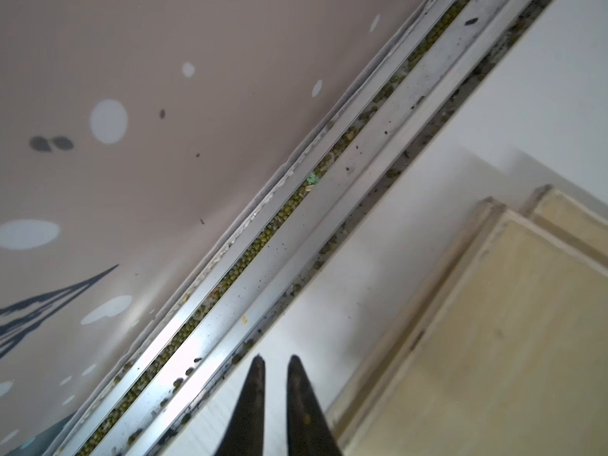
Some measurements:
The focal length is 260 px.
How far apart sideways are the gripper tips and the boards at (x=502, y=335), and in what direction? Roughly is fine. Right 0.09 meters.
